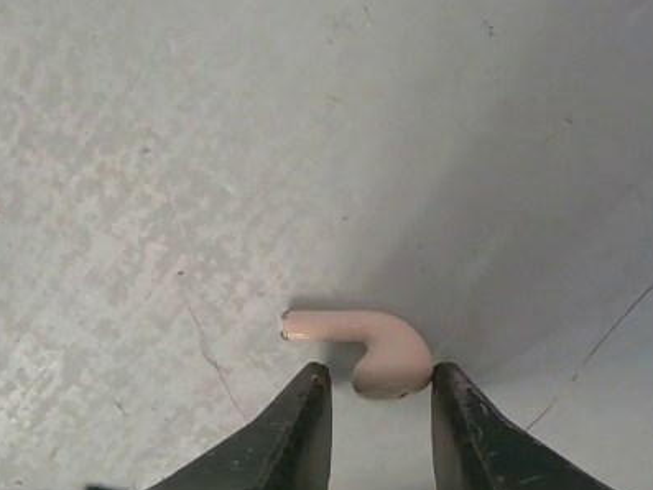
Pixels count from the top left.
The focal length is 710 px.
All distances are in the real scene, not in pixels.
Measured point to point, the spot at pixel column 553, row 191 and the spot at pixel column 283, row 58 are two inches apart.
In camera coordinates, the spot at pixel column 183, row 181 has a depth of five inches.
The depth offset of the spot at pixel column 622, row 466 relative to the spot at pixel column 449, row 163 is one inch.
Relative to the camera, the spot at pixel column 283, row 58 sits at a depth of five inches.
